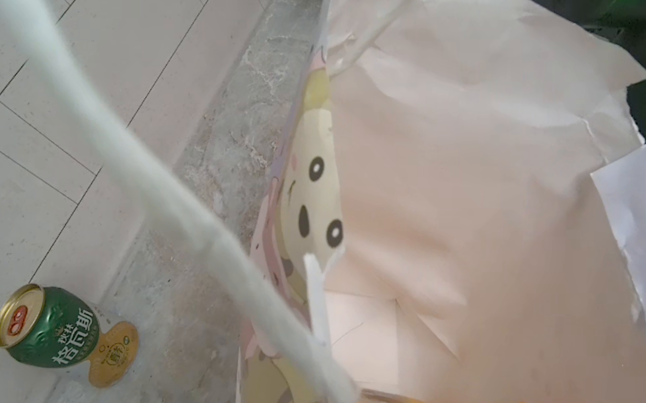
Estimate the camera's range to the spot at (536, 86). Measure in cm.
19.1 cm.

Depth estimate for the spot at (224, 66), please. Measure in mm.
674 mm.

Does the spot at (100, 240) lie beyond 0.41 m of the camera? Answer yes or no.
Yes.

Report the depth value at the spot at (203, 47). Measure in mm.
635 mm.

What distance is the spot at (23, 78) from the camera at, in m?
0.451 m.

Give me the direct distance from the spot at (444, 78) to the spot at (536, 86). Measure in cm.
4.0 cm.

